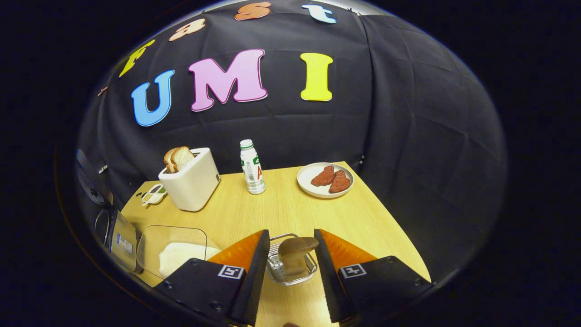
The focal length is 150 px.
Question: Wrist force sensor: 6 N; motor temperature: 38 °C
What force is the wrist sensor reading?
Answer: 6 N

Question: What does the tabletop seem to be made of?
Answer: It seems to be made of light-coloured wood.

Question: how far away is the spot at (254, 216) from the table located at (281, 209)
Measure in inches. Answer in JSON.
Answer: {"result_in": 3.3}

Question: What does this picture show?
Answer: A gripper reaches over a table that holds a toaster with bread, a bottle and a plate of food, with colourful letters on a dark curtain behind.

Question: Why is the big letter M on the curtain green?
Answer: The big letter M is actually pink or light purple, not green.

